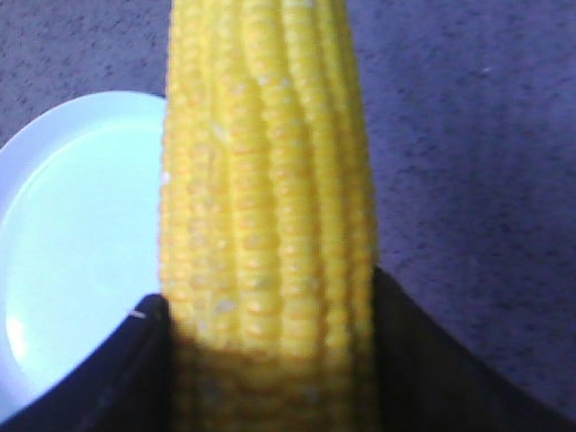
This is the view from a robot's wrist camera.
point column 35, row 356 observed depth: 11.6 in
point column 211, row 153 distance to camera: 4.1 in
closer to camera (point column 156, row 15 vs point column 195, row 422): point column 195, row 422
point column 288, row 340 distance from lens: 3.7 in
